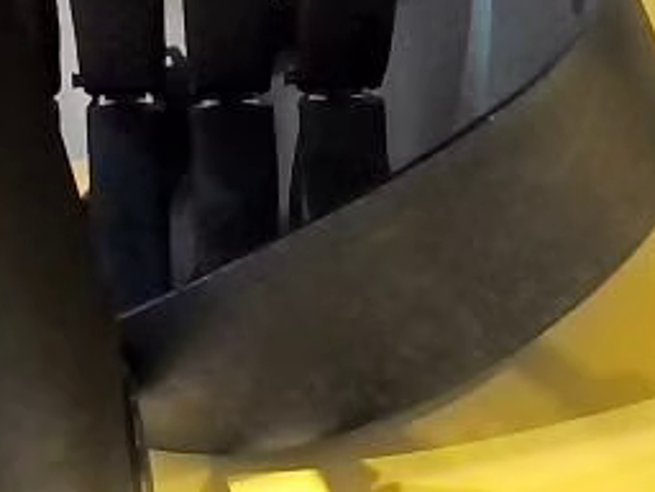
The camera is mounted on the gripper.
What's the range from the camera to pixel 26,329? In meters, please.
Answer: Approximately 0.058 meters.
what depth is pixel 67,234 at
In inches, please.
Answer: Around 2.5 inches.
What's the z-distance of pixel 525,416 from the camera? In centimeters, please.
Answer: Maybe 14.0 centimeters.
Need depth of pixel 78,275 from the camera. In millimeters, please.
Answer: 64 millimeters, roughly.
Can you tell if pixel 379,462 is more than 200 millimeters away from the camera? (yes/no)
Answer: No
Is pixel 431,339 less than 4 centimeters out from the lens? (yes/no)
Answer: No
